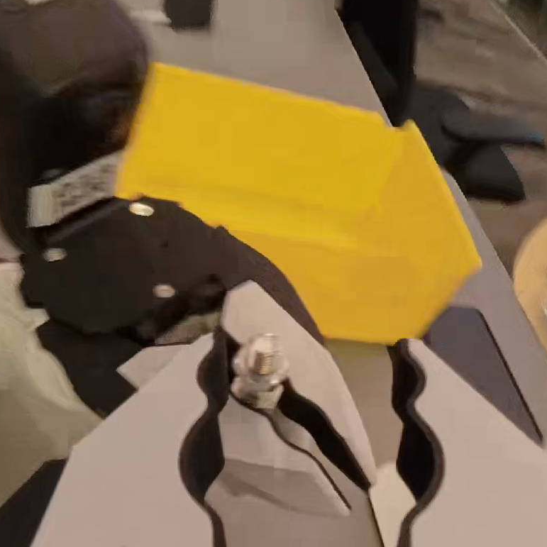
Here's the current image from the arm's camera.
Find which of the point at (135,526) and the point at (14,0) lies farther from the camera.
A. the point at (14,0) B. the point at (135,526)
Answer: A.
Find which of the point at (381,34) and the point at (314,257) lies farther from the camera.
A. the point at (314,257) B. the point at (381,34)
Answer: B.
How much distance separates the camera from the point at (412,372)?
A. 187mm B. 116mm C. 301mm
Answer: B.
